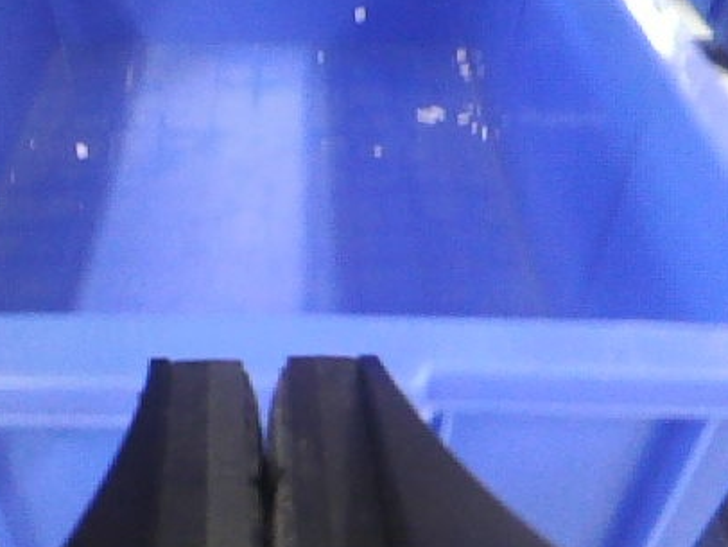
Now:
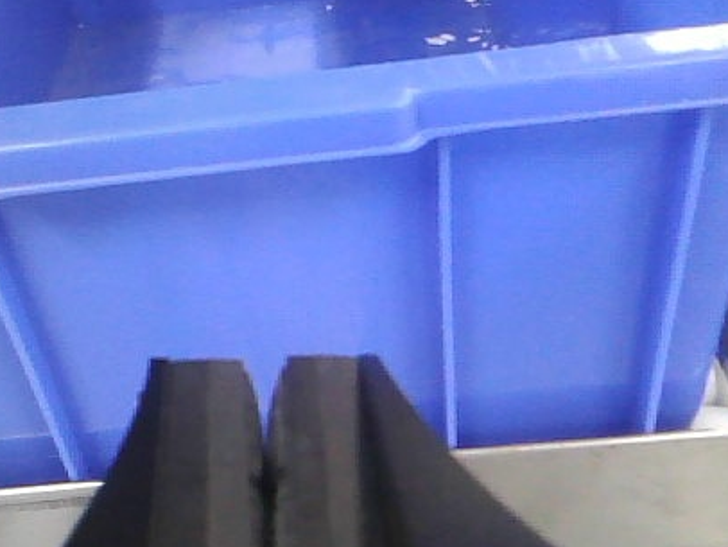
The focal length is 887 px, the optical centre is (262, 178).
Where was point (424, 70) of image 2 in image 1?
[437, 338]
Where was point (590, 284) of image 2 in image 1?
[570, 514]
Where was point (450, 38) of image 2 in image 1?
[440, 114]
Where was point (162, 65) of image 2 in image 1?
[145, 104]
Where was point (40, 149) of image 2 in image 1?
[29, 384]
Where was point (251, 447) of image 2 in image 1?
on the gripper
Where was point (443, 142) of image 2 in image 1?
[448, 404]
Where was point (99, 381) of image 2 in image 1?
out of view
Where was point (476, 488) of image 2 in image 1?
on the gripper
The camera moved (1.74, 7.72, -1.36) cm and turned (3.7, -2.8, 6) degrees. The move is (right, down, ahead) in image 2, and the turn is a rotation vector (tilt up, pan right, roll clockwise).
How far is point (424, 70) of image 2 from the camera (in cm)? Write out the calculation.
Same point in image 1: (437, 338)
Lens distortion: small
With the camera's turn undone = (437, 338) rotated by (-3.7, 2.8, -6) degrees = (504, 378)
Shift in y = 378 - 70 = 308 px
Pixels from centre = 378 - 178 = 200 px
Depth = (focal length * move down - pixels from centre * move ahead) / shift = (887 * 7.72 - 200 * (-1.36)) / 308 = (6847.64 - (-272)) / 308 = 7119.64 / 308 = 23.1 cm
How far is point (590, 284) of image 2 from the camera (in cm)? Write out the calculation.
Same point in image 1: (570, 514)
Lens distortion: small
With the camera's turn undone = (570, 514) rotated by (-3.7, 2.8, -6) degrees = (667, 550)
Shift in y = 550 - 284 = 266 px
Pixels from centre = 550 - 178 = 372 px
Depth = (focal length * move down - pixels from centre * move ahead) / shift = (887 * 7.72 - 372 * (-1.36)) / 266 = (6847.64 - (-505.92)) / 266 = 7353.56 / 266 = 27.6 cm
